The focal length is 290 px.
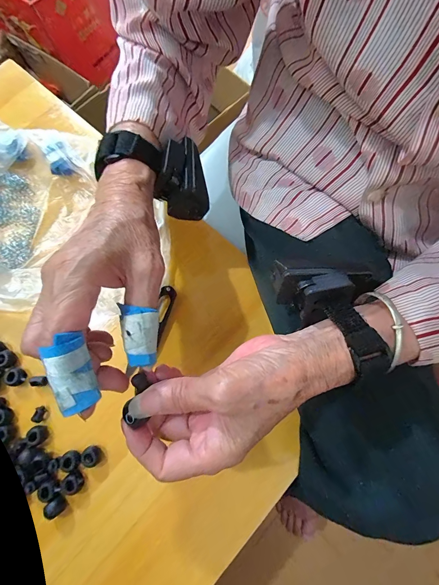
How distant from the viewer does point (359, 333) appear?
0.184 m

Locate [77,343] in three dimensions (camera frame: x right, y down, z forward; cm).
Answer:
(-7.4, 2.7, 15.0)

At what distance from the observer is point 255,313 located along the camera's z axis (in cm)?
30.2

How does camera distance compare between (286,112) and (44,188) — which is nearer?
(286,112)

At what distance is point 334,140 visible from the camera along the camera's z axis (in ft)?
0.839

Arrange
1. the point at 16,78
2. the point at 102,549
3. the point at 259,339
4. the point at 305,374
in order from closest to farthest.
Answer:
the point at 305,374 → the point at 259,339 → the point at 102,549 → the point at 16,78

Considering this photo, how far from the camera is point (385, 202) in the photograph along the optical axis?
0.851 feet

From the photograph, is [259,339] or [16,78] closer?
[259,339]

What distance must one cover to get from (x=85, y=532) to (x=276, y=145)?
0.404m

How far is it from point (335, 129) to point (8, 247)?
0.353 m

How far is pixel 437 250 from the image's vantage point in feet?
0.796

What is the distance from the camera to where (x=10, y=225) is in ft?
1.062

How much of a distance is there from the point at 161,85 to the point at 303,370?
0.795 feet

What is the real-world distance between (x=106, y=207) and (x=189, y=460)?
168mm

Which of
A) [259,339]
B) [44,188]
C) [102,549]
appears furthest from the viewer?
[44,188]

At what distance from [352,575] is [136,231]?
0.932 meters

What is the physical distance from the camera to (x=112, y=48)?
80.7 centimetres

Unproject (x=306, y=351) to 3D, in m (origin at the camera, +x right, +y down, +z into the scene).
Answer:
(0.054, 0.037, 0.178)

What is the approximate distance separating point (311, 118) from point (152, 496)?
37.5cm

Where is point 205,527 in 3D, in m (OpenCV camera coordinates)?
(-0.012, 0.210, 0.256)

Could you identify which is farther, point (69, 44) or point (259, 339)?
point (69, 44)

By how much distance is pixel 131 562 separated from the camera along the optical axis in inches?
9.96

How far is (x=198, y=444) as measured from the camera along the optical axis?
17.6cm
